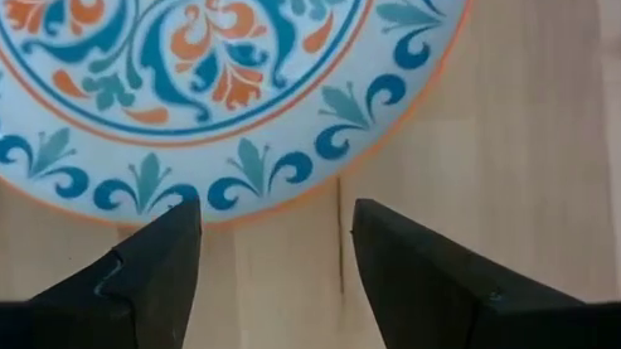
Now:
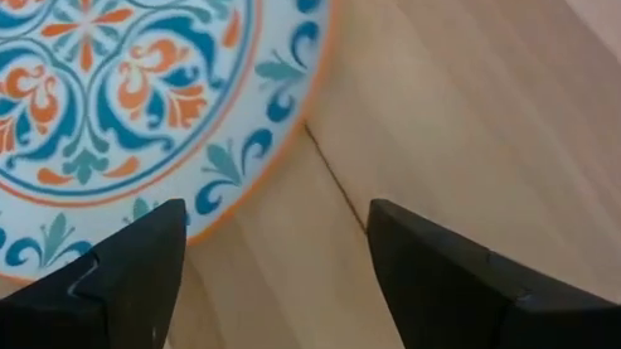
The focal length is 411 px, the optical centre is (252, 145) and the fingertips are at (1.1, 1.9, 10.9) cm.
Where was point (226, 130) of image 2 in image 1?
[267, 134]
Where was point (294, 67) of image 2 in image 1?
[362, 113]
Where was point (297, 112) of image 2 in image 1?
[347, 160]
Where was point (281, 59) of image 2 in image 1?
[353, 97]
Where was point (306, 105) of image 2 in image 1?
[357, 159]
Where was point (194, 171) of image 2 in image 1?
[219, 157]
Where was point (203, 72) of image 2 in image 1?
[271, 63]
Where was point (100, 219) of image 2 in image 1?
[104, 155]
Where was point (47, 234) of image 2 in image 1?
[43, 144]
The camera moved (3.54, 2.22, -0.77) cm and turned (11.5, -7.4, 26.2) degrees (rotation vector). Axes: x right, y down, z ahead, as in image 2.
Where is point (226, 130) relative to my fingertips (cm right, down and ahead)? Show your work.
Same point in image 1: (267, 134)
Lens distortion: small
Corrected for the turn = (267, 134) rotated by (-11.5, 7.4, -26.2) degrees = (332, 197)
Parallax in x = 332 - 226 = 106 px
Pixels from centre = 332 - 252 = 80 px
Depth = (focal length * move right - pixels from centre * move ahead) / parallax = (411 * 3.54 - 80 * (-0.77)) / 106 = (1454.94 - (-61.6)) / 106 = 1516.54 / 106 = 14.3 cm
Right of the camera = (x - centre x) * depth / focal length = (226 - 252) * 14.3 / 411 = -0.9 cm
Down from the camera = (y - centre y) * depth / focal length = (130 - 145) * 14.3 / 411 = -0.5 cm
From the fingertips = (right, down, depth) - fingertips = (-0.9, -0.5, 14.3) - (1.1, 1.9, 10.9) = (-2.0, -2.4, 3.4) cm
Between the fingers? no
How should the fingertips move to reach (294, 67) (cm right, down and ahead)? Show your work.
Same point in image 1: (362, 113)
Lens distortion: small
Corrected for the turn = (362, 113) rotated by (-11.5, 7.4, -26.2) degrees = (410, 134)
Parallax in x = 410 - 294 = 116 px
Pixels from centre = 410 - 252 = 158 px
Depth = (focal length * move right - pixels from centre * move ahead) / parallax = (411 * 3.54 - 158 * (-0.77)) / 116 = (1454.94 - (-121.66)) / 116 = 1576.6 / 116 = 13.6 cm
Right of the camera = (x - centre x) * depth / focal length = (294 - 252) * 13.6 / 411 = 1.4 cm
Down from the camera = (y - centre y) * depth / focal length = (67 - 145) * 13.6 / 411 = -2.6 cm
From the fingertips = (right, down, depth) - fingertips = (1.4, -2.6, 13.6) - (1.1, 1.9, 10.9) = (0.3, -4.5, 2.7) cm
Between the fingers? no
